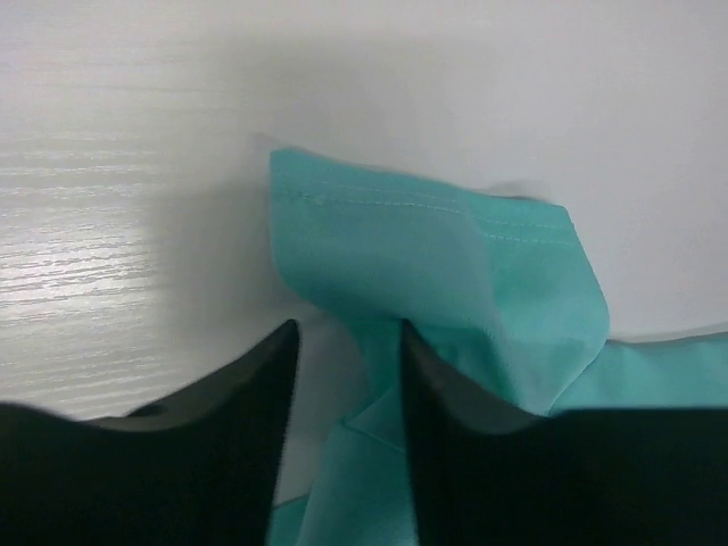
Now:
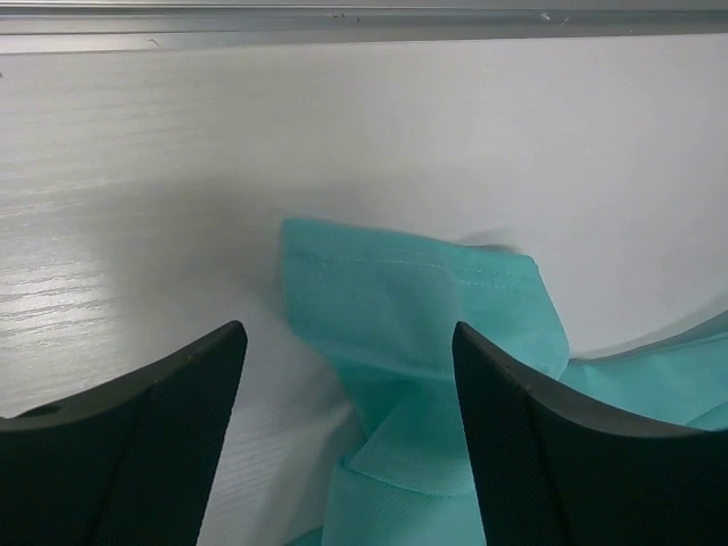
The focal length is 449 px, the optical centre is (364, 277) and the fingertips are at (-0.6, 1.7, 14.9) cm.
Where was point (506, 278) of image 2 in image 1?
[537, 231]
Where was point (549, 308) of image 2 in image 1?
[588, 271]
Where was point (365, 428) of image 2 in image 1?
[373, 391]
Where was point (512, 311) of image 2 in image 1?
[546, 270]
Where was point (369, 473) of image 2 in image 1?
[373, 434]
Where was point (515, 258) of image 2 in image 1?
[547, 209]
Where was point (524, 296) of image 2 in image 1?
[560, 253]
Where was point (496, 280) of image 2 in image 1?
[525, 234]
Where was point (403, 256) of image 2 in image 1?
[414, 199]
